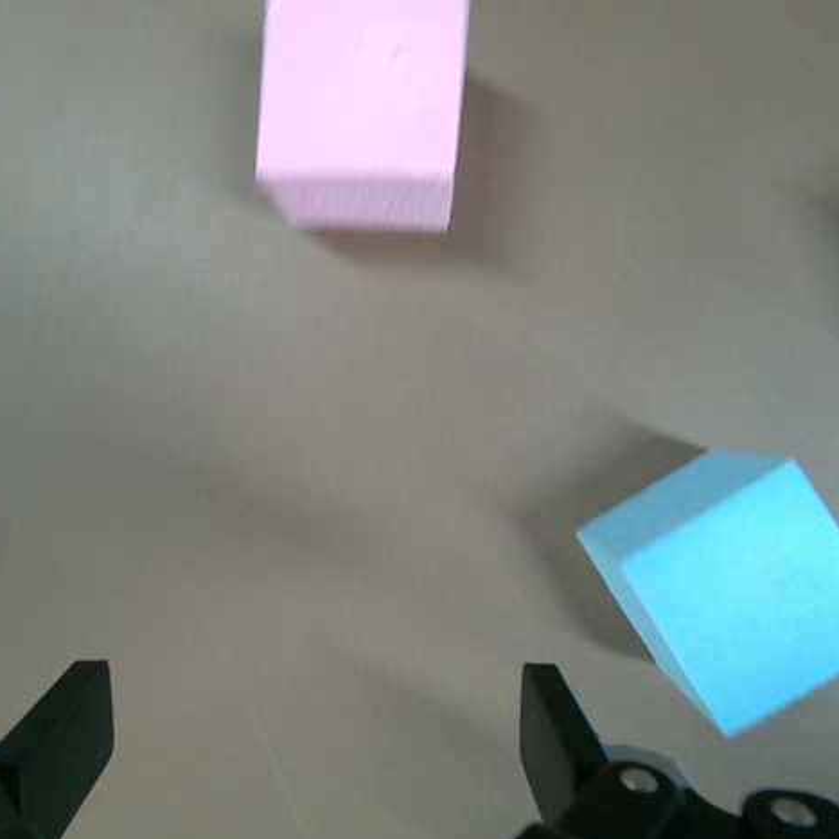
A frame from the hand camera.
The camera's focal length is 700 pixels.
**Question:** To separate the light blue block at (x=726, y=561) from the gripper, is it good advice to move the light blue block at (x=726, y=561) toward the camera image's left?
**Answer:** no

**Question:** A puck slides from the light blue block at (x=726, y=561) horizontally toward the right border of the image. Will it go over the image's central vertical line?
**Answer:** no

